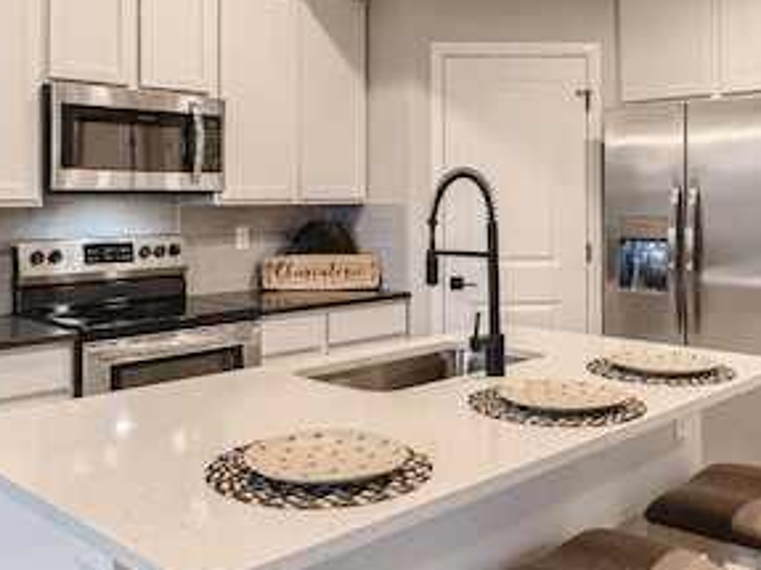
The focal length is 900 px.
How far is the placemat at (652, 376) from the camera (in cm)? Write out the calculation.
Edge pixels: (586, 369), (735, 378)
Real span ≈ 34.1 cm
Apparent span = sqrt((735 - 586)^2 + (378 - 369)^2) = 149 px
Distance from the camera = focal length * real span / apparent span = 900 * 34.1 / 149 = 206.0 cm
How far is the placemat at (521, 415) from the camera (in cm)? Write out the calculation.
Edge pixels: (468, 401), (643, 416)
Real span ≈ 34.1 cm
Apparent span = sqrt((643 - 468)^2 + (416 - 401)^2) = 176 px
Distance from the camera = focal length * real span / apparent span = 900 * 34.1 / 176 = 174.4 cm
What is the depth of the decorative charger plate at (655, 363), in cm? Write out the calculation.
Edge pixels: (607, 363), (720, 363)
Real span ≈ 27.4 cm
Apparent span = 720 - 607 = 113 px
Distance from the camera = focal length * real span / apparent span = 900 * 27.4 / 113 = 218.2 cm
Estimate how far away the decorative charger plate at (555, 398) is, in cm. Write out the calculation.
Edge pixels: (498, 396), (631, 396)
Real span ≈ 27.1 cm
Apparent span = 631 - 498 = 133 px
Distance from the camera = focal length * real span / apparent span = 900 * 27.1 / 133 = 183.4 cm
